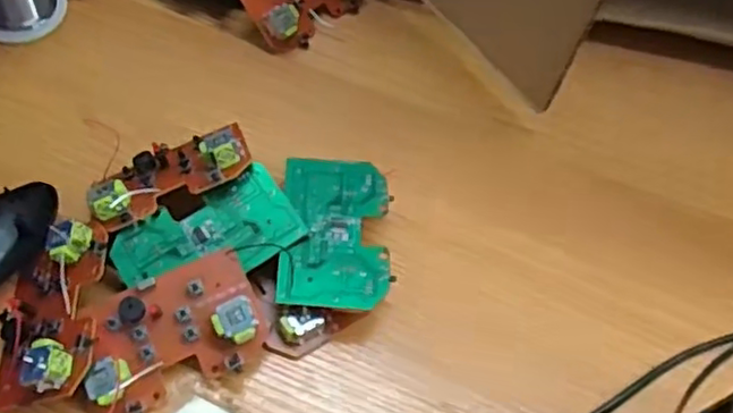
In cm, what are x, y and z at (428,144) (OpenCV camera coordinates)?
(3.6, -3.8, 44.2)

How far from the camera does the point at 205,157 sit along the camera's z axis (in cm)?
36.2

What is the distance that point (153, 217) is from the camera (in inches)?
13.99

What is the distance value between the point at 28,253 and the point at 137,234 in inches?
2.42

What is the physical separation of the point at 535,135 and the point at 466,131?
0.041m

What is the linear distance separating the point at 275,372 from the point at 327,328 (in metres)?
0.034

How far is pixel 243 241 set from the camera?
357 millimetres

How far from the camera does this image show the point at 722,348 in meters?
0.382

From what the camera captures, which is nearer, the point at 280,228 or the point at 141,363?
the point at 141,363

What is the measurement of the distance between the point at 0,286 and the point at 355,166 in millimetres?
198

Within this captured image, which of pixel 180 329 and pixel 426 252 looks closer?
pixel 180 329

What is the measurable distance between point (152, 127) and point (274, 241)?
4.46 inches

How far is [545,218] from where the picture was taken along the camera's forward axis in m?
0.417

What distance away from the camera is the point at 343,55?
47.5 centimetres

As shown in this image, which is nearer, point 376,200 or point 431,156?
point 376,200

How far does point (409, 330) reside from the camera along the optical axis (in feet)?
1.207

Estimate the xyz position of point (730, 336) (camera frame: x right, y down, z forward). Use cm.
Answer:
(17.9, 6.4, 38.6)

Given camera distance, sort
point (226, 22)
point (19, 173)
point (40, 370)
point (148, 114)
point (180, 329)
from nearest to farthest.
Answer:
point (40, 370) < point (180, 329) < point (19, 173) < point (148, 114) < point (226, 22)

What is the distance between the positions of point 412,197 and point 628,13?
0.213m

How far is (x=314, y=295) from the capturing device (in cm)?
34.6

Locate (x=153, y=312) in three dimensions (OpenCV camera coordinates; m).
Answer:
(-0.104, 0.051, 0.336)

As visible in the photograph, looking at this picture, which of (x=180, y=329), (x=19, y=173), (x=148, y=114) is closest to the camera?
(x=180, y=329)

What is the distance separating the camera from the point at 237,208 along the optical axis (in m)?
0.362
